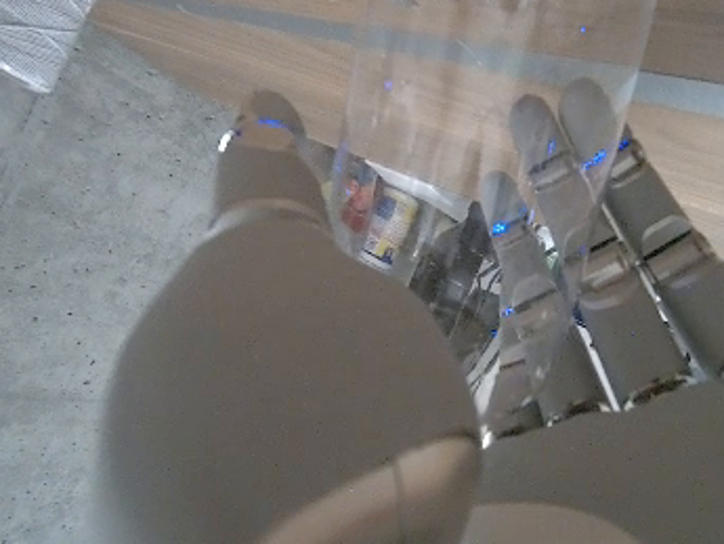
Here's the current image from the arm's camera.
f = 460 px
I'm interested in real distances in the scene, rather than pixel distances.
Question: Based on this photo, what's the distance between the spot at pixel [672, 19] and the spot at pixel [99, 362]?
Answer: Approx. 94.7 cm

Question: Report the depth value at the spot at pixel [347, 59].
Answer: Approx. 30.5 cm

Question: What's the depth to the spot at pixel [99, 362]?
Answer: Approx. 88.8 cm

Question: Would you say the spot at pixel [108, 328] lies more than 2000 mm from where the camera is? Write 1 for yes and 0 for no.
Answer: 0

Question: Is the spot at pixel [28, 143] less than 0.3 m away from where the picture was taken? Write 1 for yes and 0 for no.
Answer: 0

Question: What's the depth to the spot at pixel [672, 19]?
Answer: Approx. 12.3 cm

